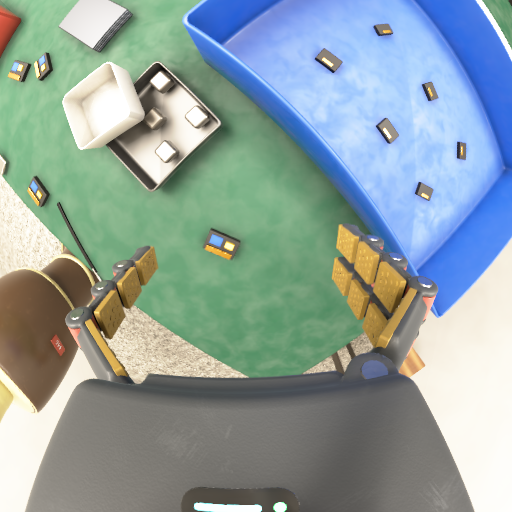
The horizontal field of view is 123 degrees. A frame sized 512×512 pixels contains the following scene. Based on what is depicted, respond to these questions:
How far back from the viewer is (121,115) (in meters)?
0.253

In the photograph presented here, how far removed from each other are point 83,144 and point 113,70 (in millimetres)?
106

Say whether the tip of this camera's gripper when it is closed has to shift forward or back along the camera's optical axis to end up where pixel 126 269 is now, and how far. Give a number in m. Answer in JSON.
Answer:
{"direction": "back", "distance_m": 0.037}

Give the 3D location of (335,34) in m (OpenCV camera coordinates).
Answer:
(0.119, -0.332, 0.232)

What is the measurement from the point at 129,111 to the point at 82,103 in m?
0.122

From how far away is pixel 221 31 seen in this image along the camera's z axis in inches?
8.17

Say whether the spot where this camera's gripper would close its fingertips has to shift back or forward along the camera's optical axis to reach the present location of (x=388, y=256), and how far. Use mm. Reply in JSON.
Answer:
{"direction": "back", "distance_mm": 58}

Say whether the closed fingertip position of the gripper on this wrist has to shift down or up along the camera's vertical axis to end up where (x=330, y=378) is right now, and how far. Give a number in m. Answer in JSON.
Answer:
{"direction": "down", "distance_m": 0.032}

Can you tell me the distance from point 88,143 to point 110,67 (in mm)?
106

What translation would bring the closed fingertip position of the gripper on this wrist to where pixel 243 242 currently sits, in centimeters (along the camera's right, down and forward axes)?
(-1.3, -2.0, 21.5)

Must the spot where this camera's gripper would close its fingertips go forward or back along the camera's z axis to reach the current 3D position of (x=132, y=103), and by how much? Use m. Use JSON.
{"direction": "forward", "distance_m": 0.054}

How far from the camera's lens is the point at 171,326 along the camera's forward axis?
0.460 metres

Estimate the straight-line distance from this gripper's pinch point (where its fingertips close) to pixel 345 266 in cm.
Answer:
7.1

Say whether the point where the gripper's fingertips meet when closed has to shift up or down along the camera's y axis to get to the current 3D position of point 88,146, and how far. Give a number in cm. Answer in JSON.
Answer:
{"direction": "up", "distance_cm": 13.9}

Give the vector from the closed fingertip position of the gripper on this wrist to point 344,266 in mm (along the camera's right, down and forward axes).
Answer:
(69, 9, -11)

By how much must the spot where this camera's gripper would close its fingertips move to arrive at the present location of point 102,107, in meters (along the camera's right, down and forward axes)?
(-0.211, -0.210, 0.075)

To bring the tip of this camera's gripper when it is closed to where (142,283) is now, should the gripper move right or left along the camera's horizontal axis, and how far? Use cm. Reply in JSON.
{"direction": "left", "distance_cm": 6.8}

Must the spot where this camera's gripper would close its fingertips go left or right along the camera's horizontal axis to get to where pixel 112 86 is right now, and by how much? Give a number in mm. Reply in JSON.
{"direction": "left", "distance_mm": 194}

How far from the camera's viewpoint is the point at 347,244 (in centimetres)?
14.7

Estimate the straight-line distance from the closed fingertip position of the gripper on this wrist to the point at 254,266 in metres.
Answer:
0.235
